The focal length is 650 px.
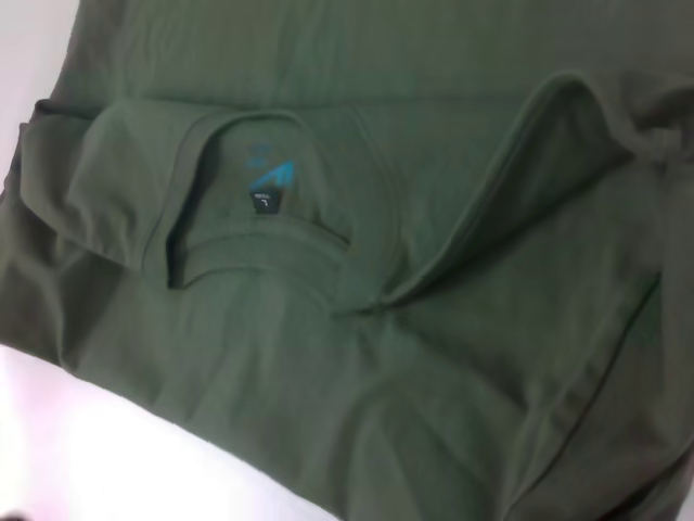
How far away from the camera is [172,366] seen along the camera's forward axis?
1.236ft

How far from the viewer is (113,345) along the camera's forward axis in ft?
1.373

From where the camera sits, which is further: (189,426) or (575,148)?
(189,426)

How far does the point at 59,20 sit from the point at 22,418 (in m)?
0.328

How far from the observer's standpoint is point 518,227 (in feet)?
0.870

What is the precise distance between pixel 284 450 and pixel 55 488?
213 millimetres

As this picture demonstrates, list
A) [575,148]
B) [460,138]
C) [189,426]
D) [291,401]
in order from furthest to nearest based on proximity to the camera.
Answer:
[189,426] → [291,401] → [460,138] → [575,148]

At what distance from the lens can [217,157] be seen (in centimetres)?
38.1

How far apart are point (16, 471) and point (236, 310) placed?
0.250m

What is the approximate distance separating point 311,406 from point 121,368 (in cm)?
15.6

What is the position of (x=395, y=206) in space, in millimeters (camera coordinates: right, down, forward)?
(19, -26, 298)

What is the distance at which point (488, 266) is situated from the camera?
27.2 centimetres

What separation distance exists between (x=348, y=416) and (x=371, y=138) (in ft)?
0.424

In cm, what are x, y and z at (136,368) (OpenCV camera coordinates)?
(-13.1, 6.3, 39.8)

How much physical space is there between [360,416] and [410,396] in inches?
1.02

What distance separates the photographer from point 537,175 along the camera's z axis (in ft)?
0.834

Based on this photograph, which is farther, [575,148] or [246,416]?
[246,416]

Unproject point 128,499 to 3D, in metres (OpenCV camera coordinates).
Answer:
(-0.131, 0.138, 0.387)

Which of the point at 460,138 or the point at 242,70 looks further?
the point at 242,70

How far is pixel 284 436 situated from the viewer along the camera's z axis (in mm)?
316

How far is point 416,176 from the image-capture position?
0.292m

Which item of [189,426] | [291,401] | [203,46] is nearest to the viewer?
[291,401]

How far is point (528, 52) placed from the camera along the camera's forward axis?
272 millimetres
